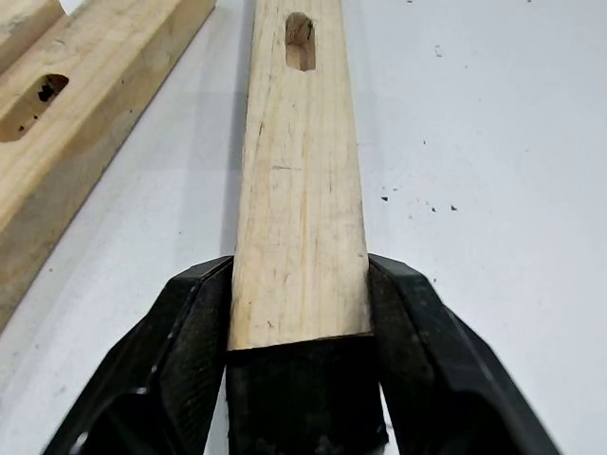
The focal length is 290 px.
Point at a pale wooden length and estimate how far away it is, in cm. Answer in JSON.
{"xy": [302, 263], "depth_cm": 8.5}
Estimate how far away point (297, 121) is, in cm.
10.7
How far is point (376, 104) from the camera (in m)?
0.152
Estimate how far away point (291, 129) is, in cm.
10.5
